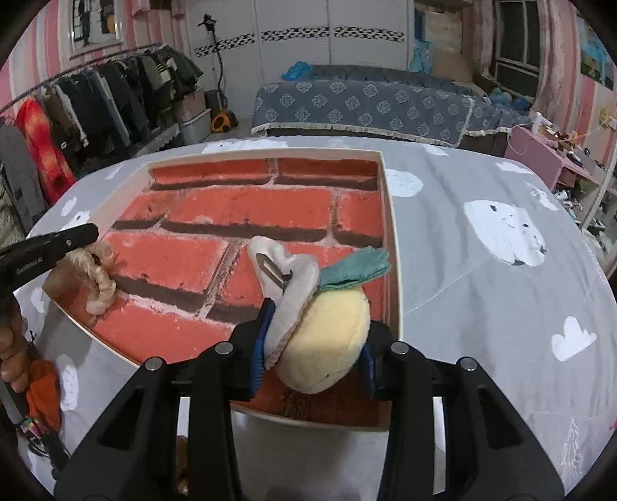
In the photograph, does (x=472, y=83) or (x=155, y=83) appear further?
(x=472, y=83)

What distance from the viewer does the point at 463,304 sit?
0.446 feet

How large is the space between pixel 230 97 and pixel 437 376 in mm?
3616

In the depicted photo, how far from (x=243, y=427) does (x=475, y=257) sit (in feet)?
0.671

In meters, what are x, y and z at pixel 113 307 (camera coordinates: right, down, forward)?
(-0.171, 0.054, 0.152)

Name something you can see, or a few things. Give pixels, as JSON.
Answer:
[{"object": "rack", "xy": [100, 96]}]

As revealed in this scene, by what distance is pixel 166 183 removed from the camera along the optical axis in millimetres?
292

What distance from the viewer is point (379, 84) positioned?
3.389 ft

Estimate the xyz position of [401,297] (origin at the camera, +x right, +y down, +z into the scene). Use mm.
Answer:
(47, 26, 112)

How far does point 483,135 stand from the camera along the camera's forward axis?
108.8 centimetres

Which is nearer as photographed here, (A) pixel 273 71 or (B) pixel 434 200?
(B) pixel 434 200

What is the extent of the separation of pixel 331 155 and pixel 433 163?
0.141m

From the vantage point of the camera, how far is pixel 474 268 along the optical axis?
154 millimetres

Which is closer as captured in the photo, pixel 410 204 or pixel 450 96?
pixel 410 204

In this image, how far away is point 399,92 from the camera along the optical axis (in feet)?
3.403

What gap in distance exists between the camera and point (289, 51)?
7.594 ft

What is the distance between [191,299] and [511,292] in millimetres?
247

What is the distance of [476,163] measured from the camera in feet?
0.883
